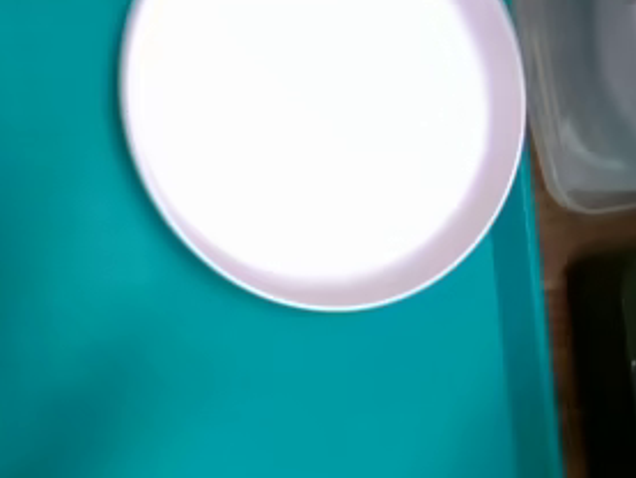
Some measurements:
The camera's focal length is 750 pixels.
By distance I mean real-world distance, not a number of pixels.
[request] From point (517, 279), how far is point (602, 267)? A rough figure will do. Tell me briefly.
[reply] 48 millimeters
[request] How far is point (432, 286) located from point (561, 35)? A rough figure will do. Tell me briefly.
[reply] Around 130 millimeters.
[request] i need the depth for point (432, 286)
A rough figure will do. Tell me briefly.
[reply] It's roughly 365 millimeters from the lens.
[request] What is the direct line distance between point (462, 267) and point (545, 159)? A rough figure will do. Tell me briefly.
[reply] Approximately 67 millimeters.
[request] Need depth of point (462, 267) from the camera. A rough figure will do. Tell me briefly.
[reply] I'd estimate 372 millimeters.
[request] Could you estimate how far point (602, 267) is from the camera? A rough figure will do. Tell me briefly.
[reply] Somewhere near 394 millimeters.
[request] What distance separates point (545, 159) from the camera? A rough figure will do. Tell me briefly.
[reply] The depth is 383 millimeters.
